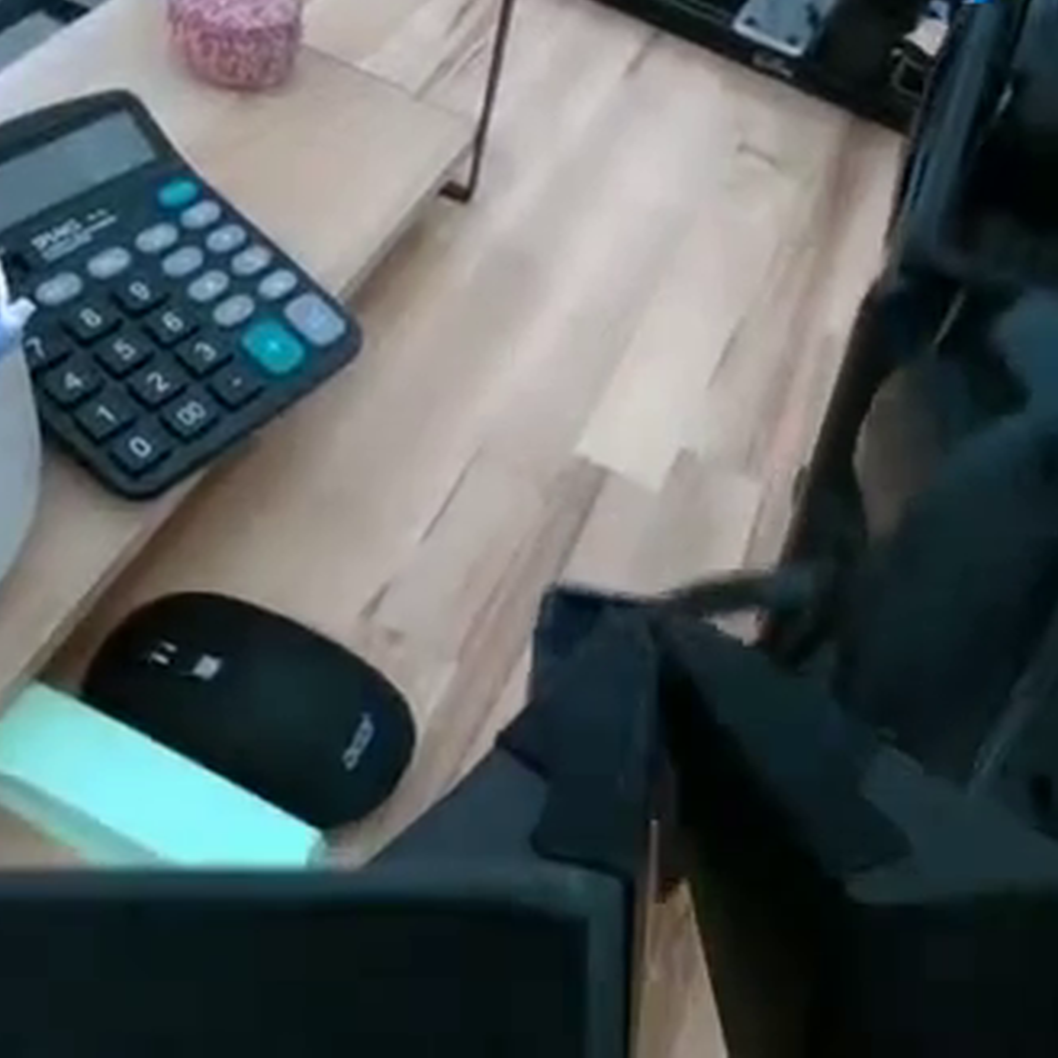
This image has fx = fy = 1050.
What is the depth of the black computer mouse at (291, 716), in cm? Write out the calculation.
Physical size ~ 11.4 cm
Endpoints: (122, 624), (399, 775)
Size in pixels = sqrt((399 - 122)**2 + (775 - 624)**2) = 315 px
Depth = focal length * physical size / size in pixels = 1050 * 11.4 / 315 = 38.0 cm
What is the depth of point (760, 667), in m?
0.089
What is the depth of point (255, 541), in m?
0.430
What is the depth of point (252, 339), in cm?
39.9
